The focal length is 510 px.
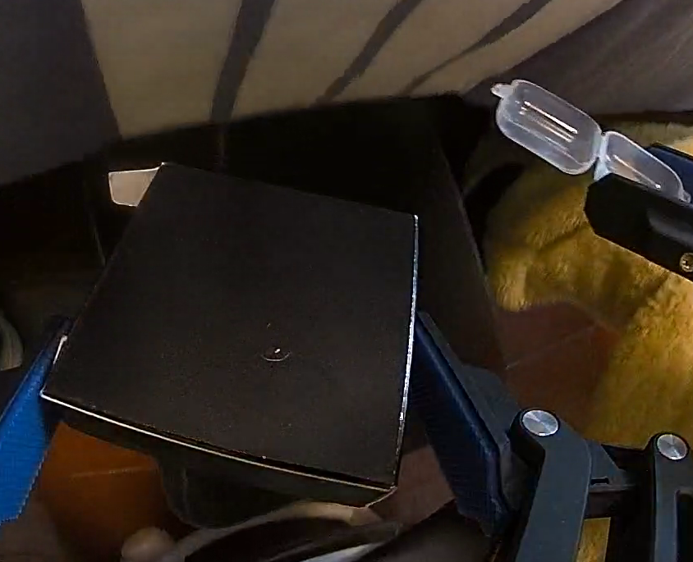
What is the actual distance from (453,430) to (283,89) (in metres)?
0.159

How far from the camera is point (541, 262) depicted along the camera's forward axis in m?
0.370

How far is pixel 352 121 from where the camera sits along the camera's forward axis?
0.815 feet

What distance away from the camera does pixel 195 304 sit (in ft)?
0.337

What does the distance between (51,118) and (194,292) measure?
0.360 feet

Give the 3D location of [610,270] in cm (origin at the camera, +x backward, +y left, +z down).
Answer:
(-30.8, -17.8, 0.0)

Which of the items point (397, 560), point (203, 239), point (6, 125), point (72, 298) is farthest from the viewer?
point (72, 298)

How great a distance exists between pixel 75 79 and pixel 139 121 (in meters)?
0.052

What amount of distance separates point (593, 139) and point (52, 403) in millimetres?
173

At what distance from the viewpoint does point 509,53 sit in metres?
0.213

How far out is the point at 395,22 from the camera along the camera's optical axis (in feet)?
0.520

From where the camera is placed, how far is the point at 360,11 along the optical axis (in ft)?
0.474

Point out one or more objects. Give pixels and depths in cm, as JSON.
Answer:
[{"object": "black box", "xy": [241, 319], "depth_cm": 10.3}]

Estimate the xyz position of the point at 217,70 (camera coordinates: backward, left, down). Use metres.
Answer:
(-0.163, 0.044, -0.074)

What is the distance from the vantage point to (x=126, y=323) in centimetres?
9.7

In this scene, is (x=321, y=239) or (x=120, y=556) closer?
(x=321, y=239)

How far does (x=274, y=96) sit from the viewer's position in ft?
0.675

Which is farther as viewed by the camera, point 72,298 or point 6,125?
point 72,298
